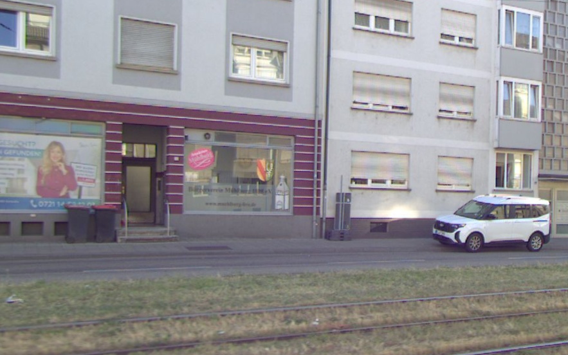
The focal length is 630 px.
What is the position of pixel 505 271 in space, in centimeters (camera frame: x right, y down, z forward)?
(447, 182, 1231)

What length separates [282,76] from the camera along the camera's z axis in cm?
2191

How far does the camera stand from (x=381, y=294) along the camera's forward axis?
31.5ft

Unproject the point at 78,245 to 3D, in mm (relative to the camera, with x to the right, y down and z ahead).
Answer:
(-5573, 1828, 18071)

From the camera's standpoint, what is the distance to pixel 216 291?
388 inches

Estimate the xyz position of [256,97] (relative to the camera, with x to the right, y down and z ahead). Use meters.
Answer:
(-0.85, -2.55, 21.53)

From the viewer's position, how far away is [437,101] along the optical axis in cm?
2429

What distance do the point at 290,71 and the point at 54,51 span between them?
7318 millimetres

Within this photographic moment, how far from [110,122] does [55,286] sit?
9918 millimetres

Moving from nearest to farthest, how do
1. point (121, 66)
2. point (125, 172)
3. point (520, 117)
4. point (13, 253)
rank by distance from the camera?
point (13, 253), point (121, 66), point (125, 172), point (520, 117)

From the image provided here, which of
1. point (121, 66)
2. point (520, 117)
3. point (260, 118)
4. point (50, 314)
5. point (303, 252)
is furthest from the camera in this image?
point (520, 117)

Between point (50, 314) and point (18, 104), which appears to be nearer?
point (50, 314)

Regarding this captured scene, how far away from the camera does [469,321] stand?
7.48m

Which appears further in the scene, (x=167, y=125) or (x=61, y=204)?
(x=167, y=125)

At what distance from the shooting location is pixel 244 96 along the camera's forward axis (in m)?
21.3

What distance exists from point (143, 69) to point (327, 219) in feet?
25.5

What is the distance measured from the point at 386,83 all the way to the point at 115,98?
9.65 meters

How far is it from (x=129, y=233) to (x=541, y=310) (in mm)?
13909

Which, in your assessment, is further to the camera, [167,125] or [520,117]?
[520,117]

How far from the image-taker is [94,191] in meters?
19.7

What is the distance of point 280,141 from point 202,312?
14.0m

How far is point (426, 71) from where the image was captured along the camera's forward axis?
78.7ft

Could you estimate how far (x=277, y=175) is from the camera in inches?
1037
